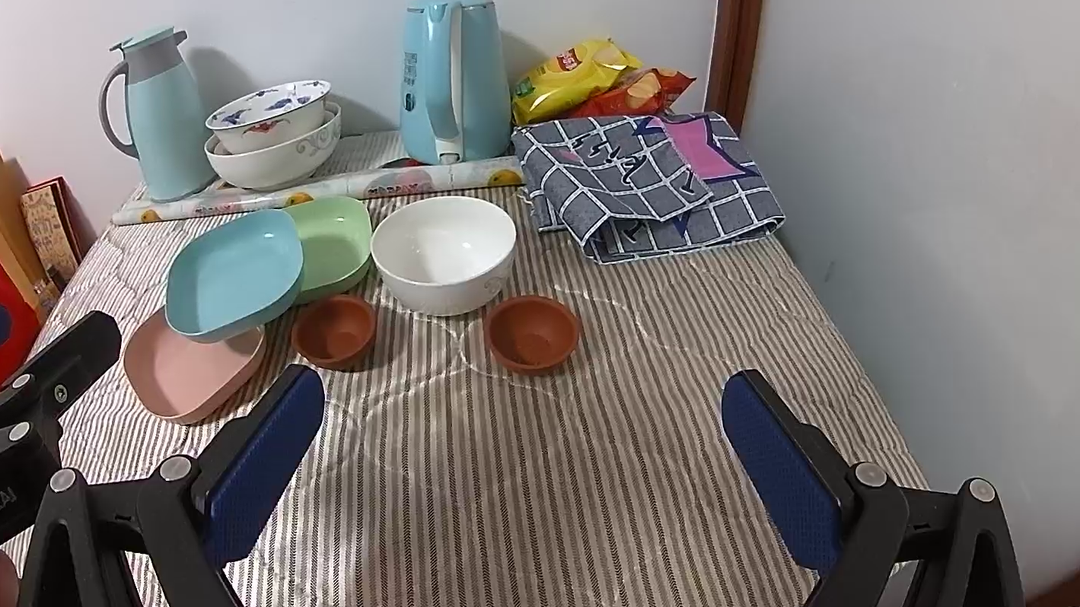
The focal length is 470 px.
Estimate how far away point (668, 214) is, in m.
0.46
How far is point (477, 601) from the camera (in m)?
0.21
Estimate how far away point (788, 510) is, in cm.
6.9
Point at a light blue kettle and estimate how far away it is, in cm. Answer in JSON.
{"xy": [165, 114], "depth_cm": 48.1}
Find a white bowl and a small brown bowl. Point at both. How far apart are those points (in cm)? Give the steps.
White bowl: at (444, 251), depth: about 43.2 cm
Small brown bowl: at (529, 330), depth: about 37.3 cm
Difference in the image plane: about 9.9 cm
Depth difference = 43.2 - 37.3 = 5.9 cm
Total distance = sqrt(difference in the image plane^2 + depth difference^2) = sqrt(9.9^2 + 5.9^2) = 11.5 cm
